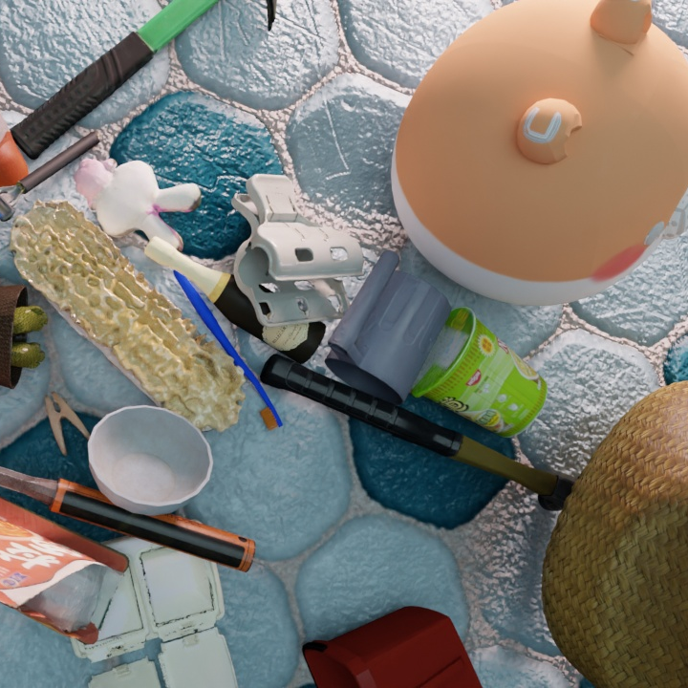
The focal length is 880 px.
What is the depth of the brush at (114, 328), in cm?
80.6
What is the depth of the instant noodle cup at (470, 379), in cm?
84.2
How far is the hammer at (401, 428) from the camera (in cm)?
82.5
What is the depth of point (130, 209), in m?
0.81
